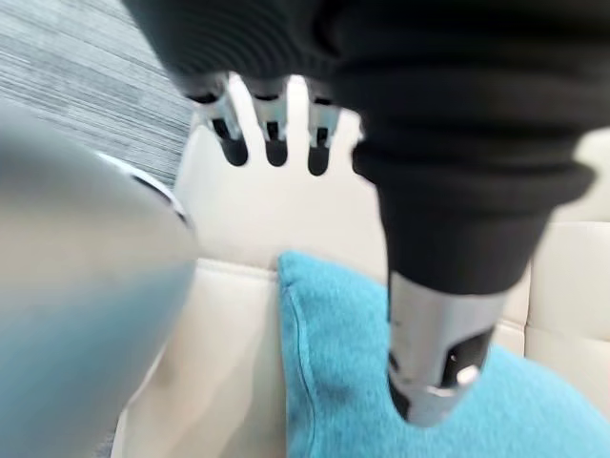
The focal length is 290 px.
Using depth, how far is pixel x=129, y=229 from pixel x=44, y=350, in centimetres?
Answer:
12.7 cm
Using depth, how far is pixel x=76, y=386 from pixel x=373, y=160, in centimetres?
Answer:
12.2 cm
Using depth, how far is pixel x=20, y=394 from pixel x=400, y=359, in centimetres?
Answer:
12.7 cm
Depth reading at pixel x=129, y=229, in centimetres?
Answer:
20.5 cm
